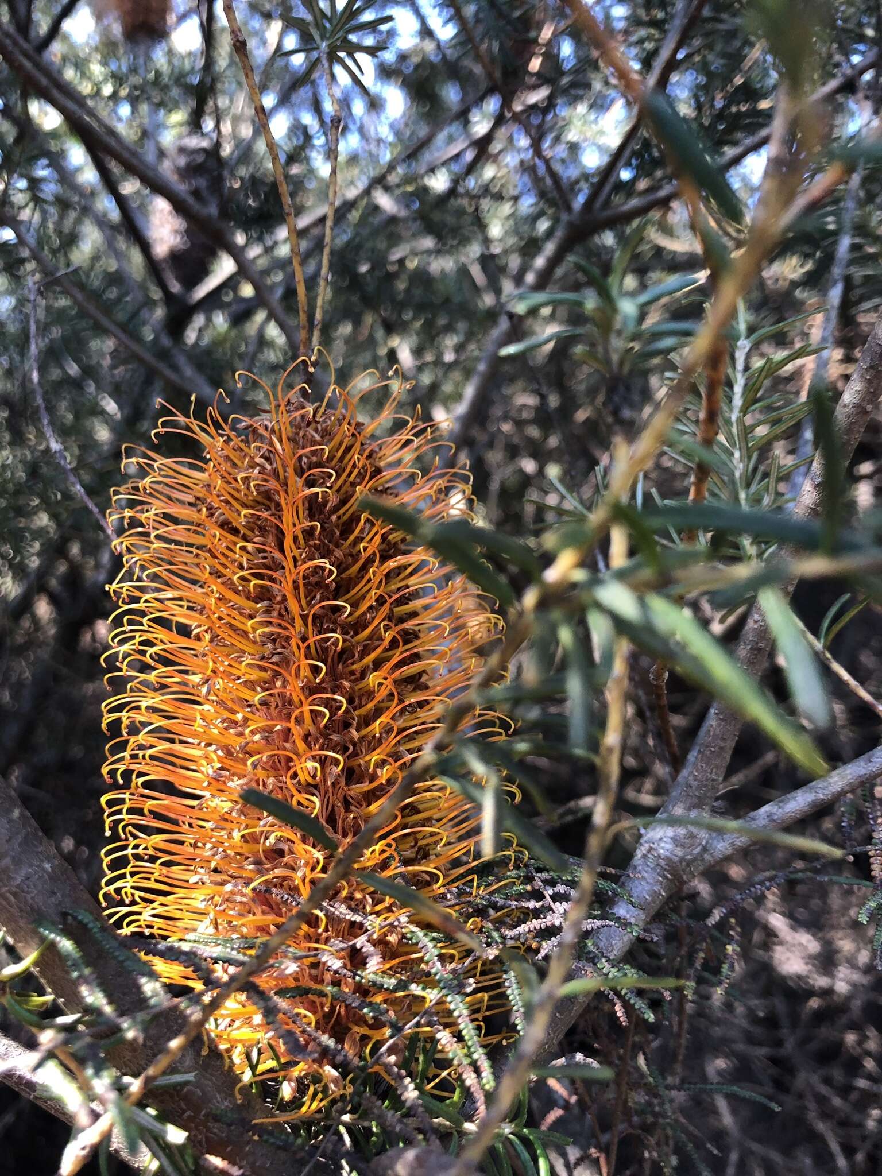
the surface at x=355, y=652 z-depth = 312 millimeters.
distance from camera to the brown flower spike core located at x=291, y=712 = 303 millimeters.
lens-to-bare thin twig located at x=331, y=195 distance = 322 millimeters.
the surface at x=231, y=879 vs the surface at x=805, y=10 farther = The surface at x=231, y=879.
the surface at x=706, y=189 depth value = 178 millimeters.
